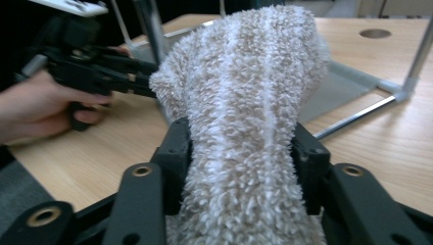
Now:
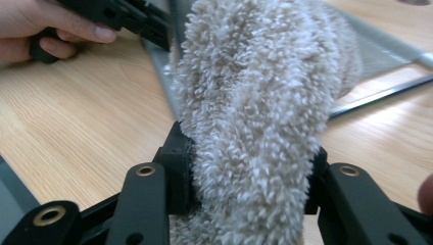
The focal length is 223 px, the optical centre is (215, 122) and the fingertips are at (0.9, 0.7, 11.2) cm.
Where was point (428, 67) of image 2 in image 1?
[387, 92]
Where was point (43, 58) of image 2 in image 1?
[77, 126]
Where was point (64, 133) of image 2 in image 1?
[102, 182]
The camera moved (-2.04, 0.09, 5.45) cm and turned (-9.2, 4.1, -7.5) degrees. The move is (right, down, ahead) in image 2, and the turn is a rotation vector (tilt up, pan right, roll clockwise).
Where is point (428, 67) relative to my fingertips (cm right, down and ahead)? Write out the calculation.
Match in image 1: (387, 92)
Lens distortion: small
Corrected for the turn = (387, 92) rotated by (9.2, -4.1, 7.5) degrees = (371, 79)
Parallax in x = 371 - 428 = -57 px
Pixels from centre = 371 - 215 = 156 px
Depth = (focal length * move right - pixels from centre * move ahead) / parallax = (223 * (-2.04) - 156 * 5.45) / (-57) = (-454.92 - 850.2) / (-57) = -1305.12 / (-57) = 22.9 cm
Right of the camera = (x - centre x) * depth / focal length = (428 - 215) * 22.9 / 223 = 21.9 cm
Down from the camera = (y - centre y) * depth / focal length = (67 - 122) * 22.9 / 223 = -5.6 cm
Offset = (right, down, depth) - fingertips = (21.9, -5.6, 22.9) - (0.9, 0.7, 11.2) = (21.0, -6.3, 11.7) cm
Between the fingers? no
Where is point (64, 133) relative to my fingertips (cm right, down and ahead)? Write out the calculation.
Match in image 1: (102, 182)
Lens distortion: small
Corrected for the turn = (102, 182) rotated by (9.2, -4.1, 7.5) degrees = (80, 130)
Parallax in x = 80 - 64 = 16 px
Pixels from centre = 80 - 215 = -135 px
Depth = (focal length * move right - pixels from centre * move ahead) / parallax = (223 * (-2.04) - (-135) * 5.45) / 16 = (-454.92 - (-735.75)) / 16 = 280.83 / 16 = 17.6 cm
Right of the camera ≈ -12.1 cm
Down from the camera ≈ 0.9 cm
Offset = (right, down, depth) - fingertips = (-12.1, 0.9, 17.6) - (0.9, 0.7, 11.2) = (-13.0, 0.2, 6.4) cm
Between the fingers? no
